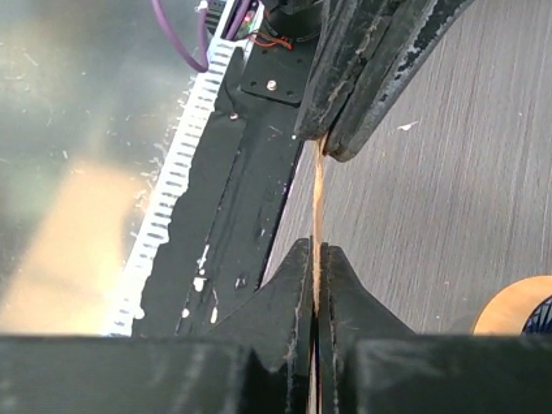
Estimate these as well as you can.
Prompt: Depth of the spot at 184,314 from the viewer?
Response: ~49.8 cm

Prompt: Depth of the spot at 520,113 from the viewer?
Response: ~52.7 cm

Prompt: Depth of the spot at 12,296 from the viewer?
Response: ~51.3 cm

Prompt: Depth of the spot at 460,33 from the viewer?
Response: ~55.6 cm

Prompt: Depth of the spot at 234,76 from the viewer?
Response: ~55.4 cm

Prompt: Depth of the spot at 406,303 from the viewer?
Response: ~48.6 cm

